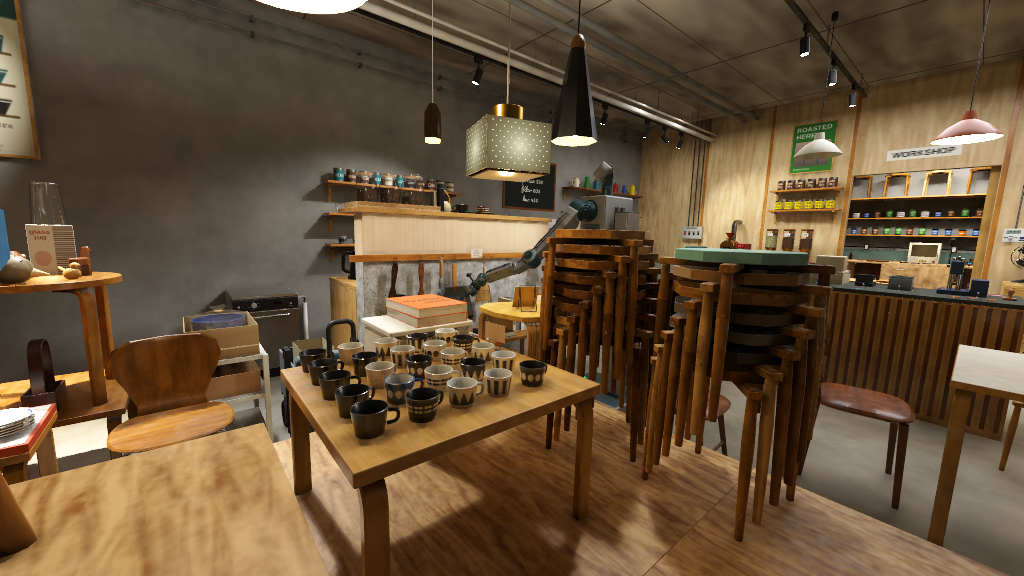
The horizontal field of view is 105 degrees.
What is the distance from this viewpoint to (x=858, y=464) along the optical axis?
2.25 meters

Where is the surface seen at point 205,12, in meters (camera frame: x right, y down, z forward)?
(-2.451, -2.203, 3.136)

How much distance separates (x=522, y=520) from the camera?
1.08 metres

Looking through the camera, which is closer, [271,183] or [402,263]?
[402,263]

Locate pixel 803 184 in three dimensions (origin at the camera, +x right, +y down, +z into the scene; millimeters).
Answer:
(3920, -1392, 5273)

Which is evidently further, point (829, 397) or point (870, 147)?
point (870, 147)

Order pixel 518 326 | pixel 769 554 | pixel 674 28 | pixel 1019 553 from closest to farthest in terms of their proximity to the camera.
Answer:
pixel 769 554
pixel 1019 553
pixel 518 326
pixel 674 28

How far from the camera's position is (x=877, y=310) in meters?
2.96

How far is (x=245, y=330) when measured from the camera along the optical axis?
202.1cm

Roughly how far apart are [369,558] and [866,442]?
3140 mm

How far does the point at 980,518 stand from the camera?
1.83 metres

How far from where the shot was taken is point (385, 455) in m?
0.70

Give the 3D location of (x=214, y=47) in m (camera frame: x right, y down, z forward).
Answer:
(-2.426, -1.961, 3.197)

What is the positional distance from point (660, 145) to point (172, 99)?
6611 millimetres

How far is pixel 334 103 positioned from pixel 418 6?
1.21 m

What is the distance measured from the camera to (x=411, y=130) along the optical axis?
434.6 cm

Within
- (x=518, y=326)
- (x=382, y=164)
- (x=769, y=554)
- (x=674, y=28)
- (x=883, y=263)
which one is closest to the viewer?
(x=769, y=554)

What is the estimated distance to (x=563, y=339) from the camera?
1.36 meters

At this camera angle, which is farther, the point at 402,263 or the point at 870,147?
the point at 870,147

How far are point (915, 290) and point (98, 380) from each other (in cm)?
518.5

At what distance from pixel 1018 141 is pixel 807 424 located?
18.428 ft

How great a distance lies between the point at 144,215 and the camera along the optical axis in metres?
3.05

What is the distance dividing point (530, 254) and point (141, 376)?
6.332ft
